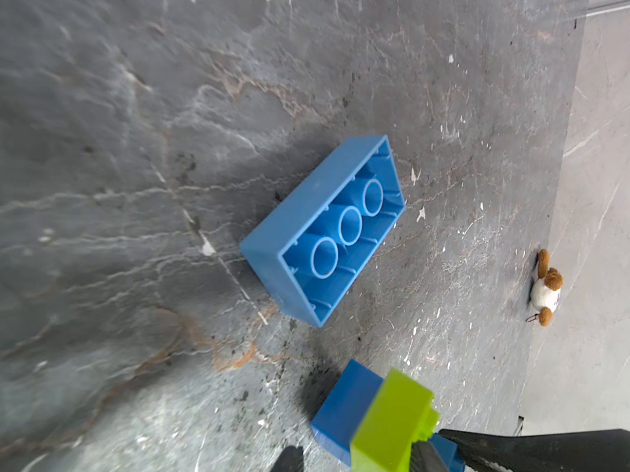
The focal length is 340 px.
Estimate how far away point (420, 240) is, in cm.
21.4
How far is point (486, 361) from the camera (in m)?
0.393
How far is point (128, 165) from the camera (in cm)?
8.4
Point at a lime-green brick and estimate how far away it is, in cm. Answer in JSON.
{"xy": [401, 419], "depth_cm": 13.7}
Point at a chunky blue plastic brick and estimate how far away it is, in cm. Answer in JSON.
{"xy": [308, 249], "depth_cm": 10.8}
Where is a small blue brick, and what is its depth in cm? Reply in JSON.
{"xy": [339, 417], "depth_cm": 15.1}
